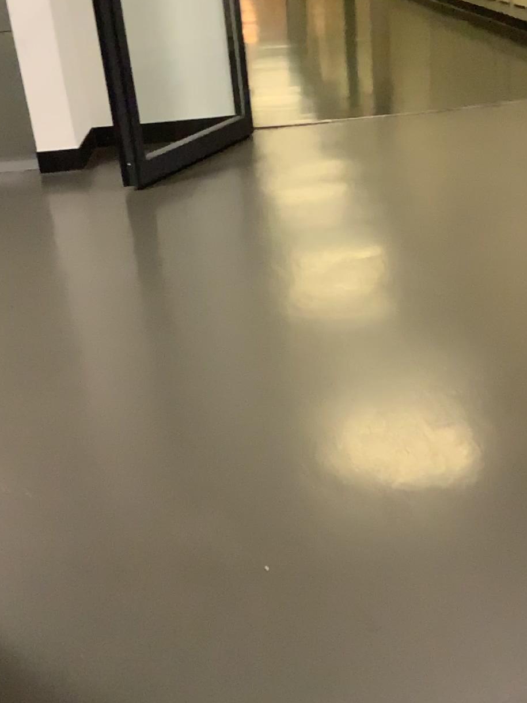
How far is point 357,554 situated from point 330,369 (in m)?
0.66

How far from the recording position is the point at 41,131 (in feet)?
12.9

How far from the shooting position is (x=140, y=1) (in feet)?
13.4

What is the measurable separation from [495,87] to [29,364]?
340 cm

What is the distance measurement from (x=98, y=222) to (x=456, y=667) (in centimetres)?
236

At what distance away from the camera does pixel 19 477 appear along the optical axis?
1.77 metres

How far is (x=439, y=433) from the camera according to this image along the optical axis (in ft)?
5.78

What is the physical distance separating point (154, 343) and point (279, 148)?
193 cm

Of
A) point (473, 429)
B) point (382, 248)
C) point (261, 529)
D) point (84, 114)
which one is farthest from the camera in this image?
point (84, 114)

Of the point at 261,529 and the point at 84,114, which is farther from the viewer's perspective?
the point at 84,114

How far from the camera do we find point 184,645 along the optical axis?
1316mm

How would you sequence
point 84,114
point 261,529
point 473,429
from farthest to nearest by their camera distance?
point 84,114 > point 473,429 > point 261,529

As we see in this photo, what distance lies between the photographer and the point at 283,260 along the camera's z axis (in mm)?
2719

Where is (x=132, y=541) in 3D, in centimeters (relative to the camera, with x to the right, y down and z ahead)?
(-22, 32, 155)

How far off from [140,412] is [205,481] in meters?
0.32

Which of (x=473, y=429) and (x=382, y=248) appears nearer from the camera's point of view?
(x=473, y=429)

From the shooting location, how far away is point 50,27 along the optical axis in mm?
3884

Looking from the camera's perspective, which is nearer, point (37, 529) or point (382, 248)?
point (37, 529)

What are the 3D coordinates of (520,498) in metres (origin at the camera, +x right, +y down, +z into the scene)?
(0.44, 0.25, 1.54)

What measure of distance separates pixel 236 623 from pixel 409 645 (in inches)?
10.0

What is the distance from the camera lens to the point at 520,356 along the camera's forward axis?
2.03m

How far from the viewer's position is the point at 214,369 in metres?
2.11

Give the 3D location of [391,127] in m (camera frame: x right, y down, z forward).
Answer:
(0.59, -1.04, 4.18)
